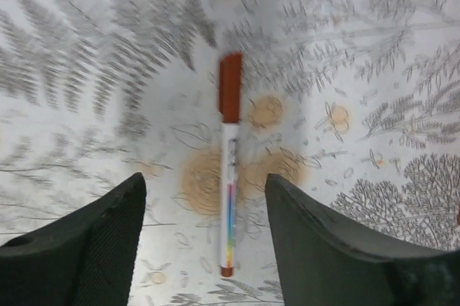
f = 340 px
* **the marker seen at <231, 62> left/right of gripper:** Right.
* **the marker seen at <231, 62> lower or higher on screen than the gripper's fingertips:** Higher.
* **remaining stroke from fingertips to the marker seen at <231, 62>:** 0.082 m.
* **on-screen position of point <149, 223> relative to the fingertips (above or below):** Below.
